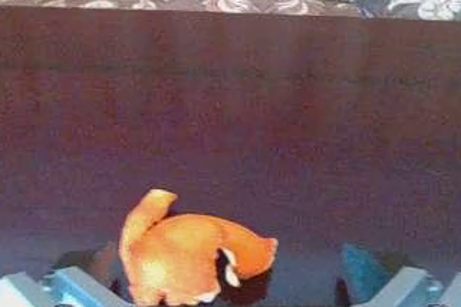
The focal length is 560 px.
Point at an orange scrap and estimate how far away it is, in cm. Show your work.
Position in the image: (184, 256)
Edge pixels: (120, 234), (238, 286)
Size in the image = √((238 − 120)² + (286 − 234)²) = 129 px
True size ≈ 5.2 cm
Distance = focal length × true size ÷ size in the image = 560 × 5.2 ÷ 129 = 22.6 cm
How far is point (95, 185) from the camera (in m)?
0.258
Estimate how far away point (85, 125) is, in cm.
29.0
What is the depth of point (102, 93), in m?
0.310
